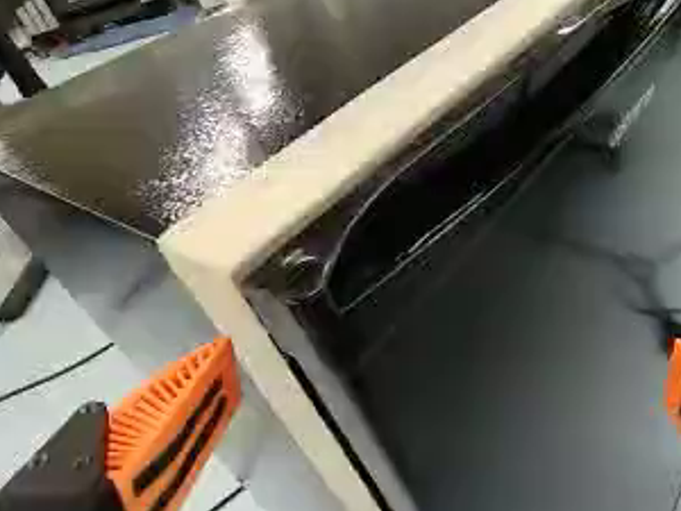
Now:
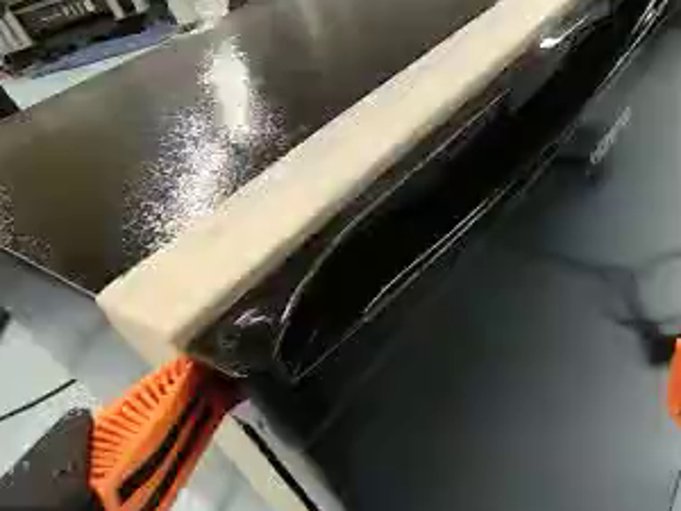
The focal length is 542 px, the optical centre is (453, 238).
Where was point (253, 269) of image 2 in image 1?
[301, 215]
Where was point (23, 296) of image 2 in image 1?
[69, 251]
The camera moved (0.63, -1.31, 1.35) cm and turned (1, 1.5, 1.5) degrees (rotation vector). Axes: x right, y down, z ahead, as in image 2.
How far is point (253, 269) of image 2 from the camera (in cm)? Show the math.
Same point in image 1: (301, 215)
Lens distortion: small
Corrected for the turn = (301, 215) rotated by (-1, -1.5, -1.5) degrees = (285, 229)
Shift in y = 229 - 269 = -40 px
Pixels from centre = 229 - 238 = -9 px
Depth = (focal length * move down - pixels from centre * move ahead) / shift = (542 * (-1.31) - (-9) * 1.35) / (-40) = (-710.02 - (-12.15)) / (-40) = -697.87 / (-40) = 17.4 cm
